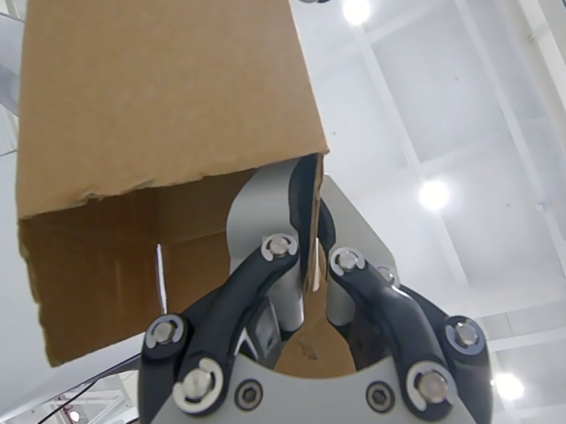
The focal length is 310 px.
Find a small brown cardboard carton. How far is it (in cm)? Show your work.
Location: (166, 80)
Endpoints: (20, 131), (304, 59)
Apparent size = sqrt((304 - 20)^2 + (131 - 59)^2) = 293 px
Real size: about 9.1 cm
Depth = focal length * real size / apparent size = 310 * 9.1 / 293 = 9.6 cm
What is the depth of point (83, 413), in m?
5.491
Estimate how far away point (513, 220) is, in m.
4.457
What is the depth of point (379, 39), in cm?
472.2
